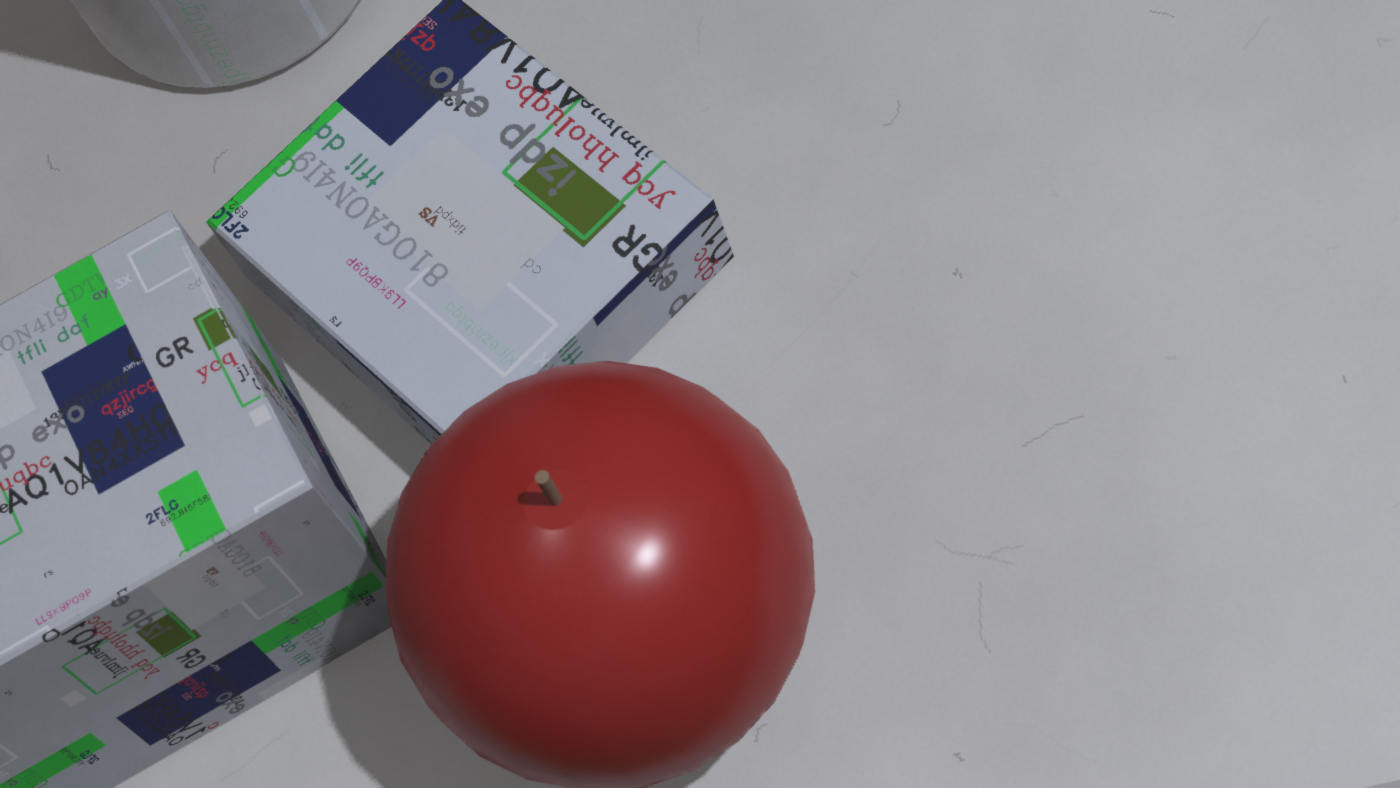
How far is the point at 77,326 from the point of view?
0.495 meters

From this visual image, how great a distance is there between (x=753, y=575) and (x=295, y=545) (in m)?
0.089

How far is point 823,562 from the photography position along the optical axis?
521mm

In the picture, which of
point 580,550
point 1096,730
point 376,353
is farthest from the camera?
point 376,353

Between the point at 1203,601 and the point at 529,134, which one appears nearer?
the point at 1203,601

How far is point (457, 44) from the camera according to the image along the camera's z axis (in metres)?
0.557

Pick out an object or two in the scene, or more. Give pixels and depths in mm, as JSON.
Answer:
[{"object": "box", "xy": [470, 225], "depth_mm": 537}]

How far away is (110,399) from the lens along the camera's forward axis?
486 millimetres

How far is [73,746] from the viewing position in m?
0.505

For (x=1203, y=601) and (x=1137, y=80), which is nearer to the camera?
(x=1203, y=601)

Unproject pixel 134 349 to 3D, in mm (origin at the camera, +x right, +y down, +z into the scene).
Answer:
(-107, -8, 490)

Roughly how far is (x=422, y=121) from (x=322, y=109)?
0.156 feet

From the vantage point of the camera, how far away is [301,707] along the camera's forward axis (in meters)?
0.528

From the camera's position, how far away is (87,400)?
19.18 inches

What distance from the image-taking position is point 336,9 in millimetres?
588

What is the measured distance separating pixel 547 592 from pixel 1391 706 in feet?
0.534

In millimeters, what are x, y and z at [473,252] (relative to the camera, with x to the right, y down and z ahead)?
(-47, -29, 534)

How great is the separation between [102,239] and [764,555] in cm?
20.1
